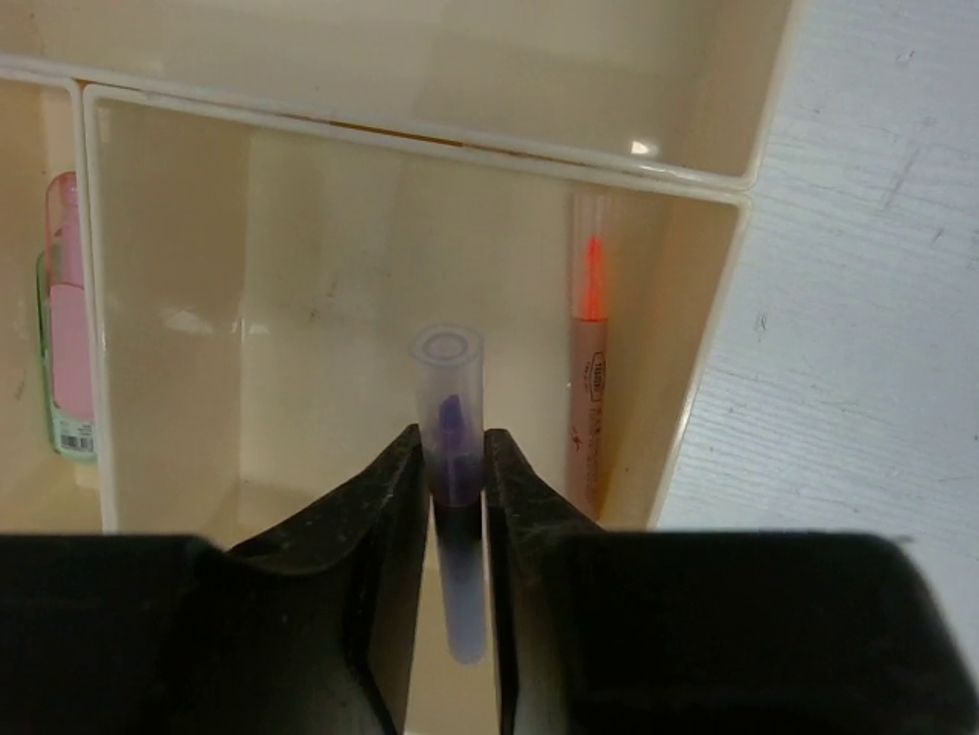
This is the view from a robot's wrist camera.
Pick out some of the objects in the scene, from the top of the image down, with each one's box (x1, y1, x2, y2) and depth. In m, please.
- beige plastic bin: [0, 0, 800, 187], 0.180 m
- beige plastic bin: [0, 69, 101, 531], 0.204 m
- beige plastic bin: [84, 86, 745, 735], 0.218 m
- pink bottle: [46, 172, 93, 421], 0.204 m
- orange highlighter: [566, 193, 610, 519], 0.192 m

